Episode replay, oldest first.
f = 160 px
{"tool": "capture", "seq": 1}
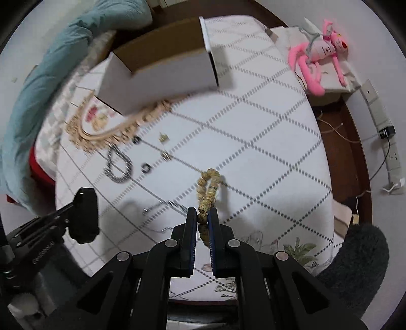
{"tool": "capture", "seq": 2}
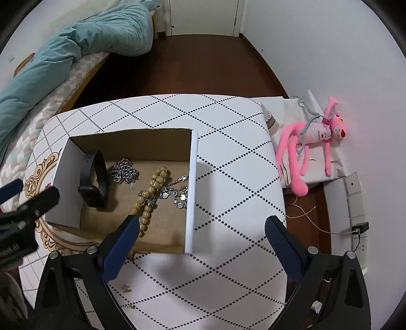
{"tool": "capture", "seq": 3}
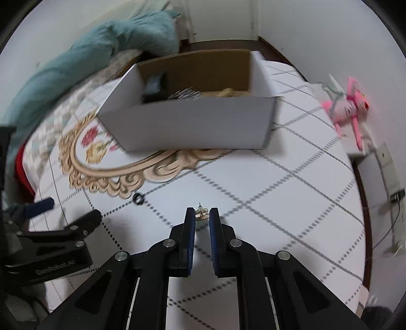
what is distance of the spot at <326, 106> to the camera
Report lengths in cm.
Estimated at 46.1 cm.
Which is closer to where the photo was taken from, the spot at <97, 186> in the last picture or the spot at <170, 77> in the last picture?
The closer one is the spot at <97, 186> in the last picture.
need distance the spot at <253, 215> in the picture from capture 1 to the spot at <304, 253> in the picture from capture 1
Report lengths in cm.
About 8.9 cm.
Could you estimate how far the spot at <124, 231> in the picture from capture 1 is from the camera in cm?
20.8 cm, roughly.
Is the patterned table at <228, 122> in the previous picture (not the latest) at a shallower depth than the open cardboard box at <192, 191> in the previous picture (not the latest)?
No.
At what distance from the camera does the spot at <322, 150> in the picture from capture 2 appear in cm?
52.4 cm.
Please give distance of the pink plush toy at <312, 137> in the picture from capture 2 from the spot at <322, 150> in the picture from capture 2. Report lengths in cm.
roughly 9.4 cm
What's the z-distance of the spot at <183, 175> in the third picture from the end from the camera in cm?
Somewhere near 19.9 cm.
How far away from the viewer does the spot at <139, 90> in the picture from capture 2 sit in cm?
Roughly 90.9 cm.
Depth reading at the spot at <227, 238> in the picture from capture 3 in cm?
Approximately 8.1 cm.
